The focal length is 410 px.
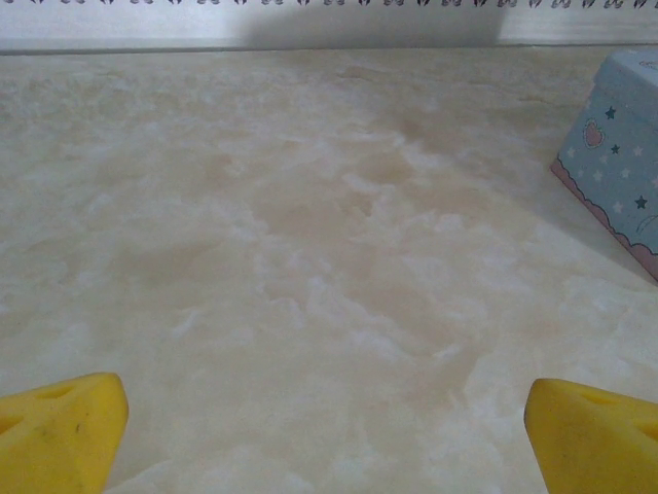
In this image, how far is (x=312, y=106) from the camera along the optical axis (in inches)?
12.70

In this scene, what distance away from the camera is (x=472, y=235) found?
0.757 feet

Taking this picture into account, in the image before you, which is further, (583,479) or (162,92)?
(162,92)

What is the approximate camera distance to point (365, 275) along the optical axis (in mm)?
207

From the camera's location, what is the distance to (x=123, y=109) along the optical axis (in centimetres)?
30.9

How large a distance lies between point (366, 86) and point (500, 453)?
0.975ft

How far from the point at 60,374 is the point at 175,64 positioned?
0.299m

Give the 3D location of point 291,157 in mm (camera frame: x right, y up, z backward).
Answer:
(-21, 63, -274)

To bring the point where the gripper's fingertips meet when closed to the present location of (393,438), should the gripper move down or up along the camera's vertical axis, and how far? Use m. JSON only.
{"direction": "down", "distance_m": 0.037}

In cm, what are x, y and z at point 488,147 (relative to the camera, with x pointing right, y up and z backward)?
(12.2, 7.5, -29.4)

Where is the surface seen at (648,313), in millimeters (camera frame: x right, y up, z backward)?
(162, -31, -198)

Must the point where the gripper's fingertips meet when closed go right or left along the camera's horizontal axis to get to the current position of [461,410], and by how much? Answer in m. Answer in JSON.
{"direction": "right", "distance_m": 0.055}

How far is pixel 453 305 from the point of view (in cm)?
19.7

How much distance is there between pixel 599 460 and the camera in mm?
71

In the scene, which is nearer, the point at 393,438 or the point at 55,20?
the point at 393,438

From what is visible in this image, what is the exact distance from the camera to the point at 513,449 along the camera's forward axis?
152mm

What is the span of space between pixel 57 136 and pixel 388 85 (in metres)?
0.263

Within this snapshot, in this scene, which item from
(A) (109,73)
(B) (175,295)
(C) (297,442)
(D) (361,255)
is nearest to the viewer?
(C) (297,442)

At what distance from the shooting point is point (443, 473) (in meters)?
0.146

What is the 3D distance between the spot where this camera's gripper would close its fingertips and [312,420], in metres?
0.071

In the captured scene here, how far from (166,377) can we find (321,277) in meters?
0.084

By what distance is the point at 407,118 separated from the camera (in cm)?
31.6

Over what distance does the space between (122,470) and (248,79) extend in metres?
0.308

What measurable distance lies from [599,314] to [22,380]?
26.1 cm

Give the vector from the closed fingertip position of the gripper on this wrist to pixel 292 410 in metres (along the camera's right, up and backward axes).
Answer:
(-0.013, -0.029, -0.065)

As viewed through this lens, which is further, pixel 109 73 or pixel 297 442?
pixel 109 73

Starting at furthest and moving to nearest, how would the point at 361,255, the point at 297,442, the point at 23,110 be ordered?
the point at 23,110 → the point at 361,255 → the point at 297,442
